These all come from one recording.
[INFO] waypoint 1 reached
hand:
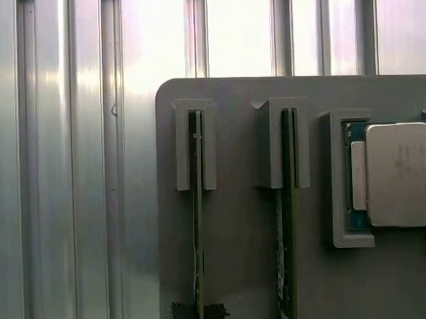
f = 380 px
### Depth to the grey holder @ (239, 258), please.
167 mm

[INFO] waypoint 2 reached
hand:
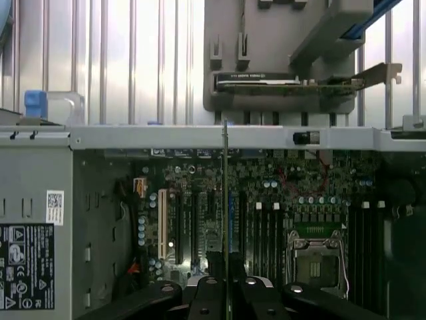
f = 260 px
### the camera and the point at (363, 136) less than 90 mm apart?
no

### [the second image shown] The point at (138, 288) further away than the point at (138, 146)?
yes

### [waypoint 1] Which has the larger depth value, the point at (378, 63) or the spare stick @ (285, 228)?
the point at (378, 63)

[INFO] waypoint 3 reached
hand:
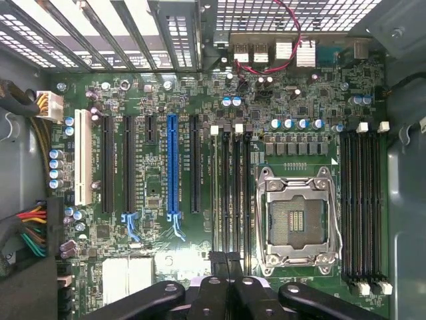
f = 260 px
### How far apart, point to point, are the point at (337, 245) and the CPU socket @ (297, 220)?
46 mm

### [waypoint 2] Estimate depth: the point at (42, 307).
193 mm

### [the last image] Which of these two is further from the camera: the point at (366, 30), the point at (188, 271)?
the point at (188, 271)

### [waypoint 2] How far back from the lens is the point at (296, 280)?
336 mm

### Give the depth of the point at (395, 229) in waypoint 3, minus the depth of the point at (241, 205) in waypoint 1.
76 mm

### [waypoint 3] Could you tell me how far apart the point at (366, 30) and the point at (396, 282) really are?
227 mm

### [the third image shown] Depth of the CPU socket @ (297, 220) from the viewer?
247 mm

